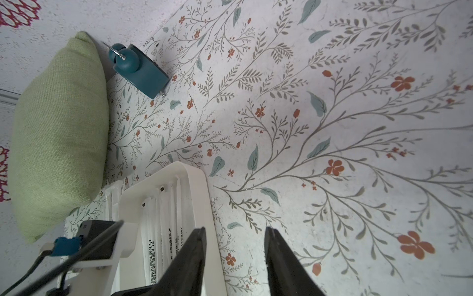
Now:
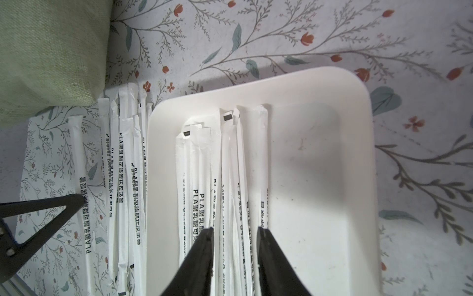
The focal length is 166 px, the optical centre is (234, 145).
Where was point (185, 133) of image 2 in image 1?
[143, 205]
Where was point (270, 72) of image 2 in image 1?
[177, 159]
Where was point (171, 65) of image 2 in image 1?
[136, 164]
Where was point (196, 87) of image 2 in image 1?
[148, 175]
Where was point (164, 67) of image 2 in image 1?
[133, 166]
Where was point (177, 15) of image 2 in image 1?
[137, 135]
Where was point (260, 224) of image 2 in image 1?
hidden
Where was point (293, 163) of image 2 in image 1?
[191, 208]
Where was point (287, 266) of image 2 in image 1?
on the gripper
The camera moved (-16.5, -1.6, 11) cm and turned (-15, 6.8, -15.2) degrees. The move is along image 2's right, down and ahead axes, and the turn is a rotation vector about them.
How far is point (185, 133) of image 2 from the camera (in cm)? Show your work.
Same point in image 1: (143, 205)
Lens distortion: small
Corrected for the turn = (143, 205) rotated by (15, -6.8, 15.2) degrees = (112, 133)
Shift in x = 112 - 185 = -73 px
Pixels from centre = 112 - 234 = -122 px
Depth = (focal length · move right - pixels from centre · move ahead) / shift = (166 · (-16.5) - (-122) · 11) / (-73) = (-2739 - (-1342)) / (-73) = -1397 / (-73) = 19.1 cm
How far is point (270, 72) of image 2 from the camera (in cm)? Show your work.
Same point in image 1: (177, 159)
Lens distortion: small, but non-square pixels can throw off triangulation
Depth by eye ≈ 16.6 cm
